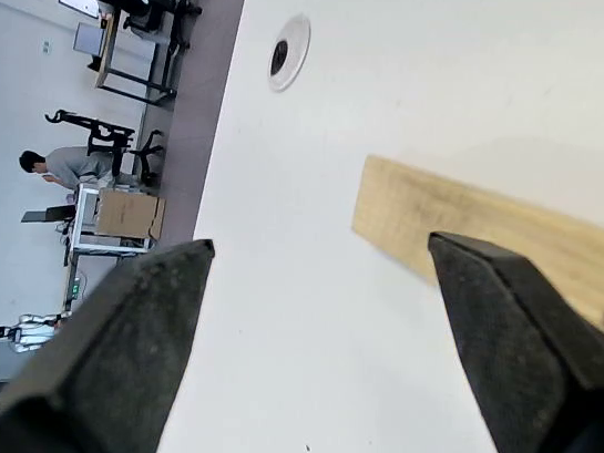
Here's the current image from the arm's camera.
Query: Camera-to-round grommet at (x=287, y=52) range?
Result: ~31.2 centimeters
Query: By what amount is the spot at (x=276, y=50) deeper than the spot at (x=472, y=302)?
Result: ~25.9 centimeters
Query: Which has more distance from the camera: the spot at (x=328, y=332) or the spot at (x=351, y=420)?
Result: the spot at (x=328, y=332)
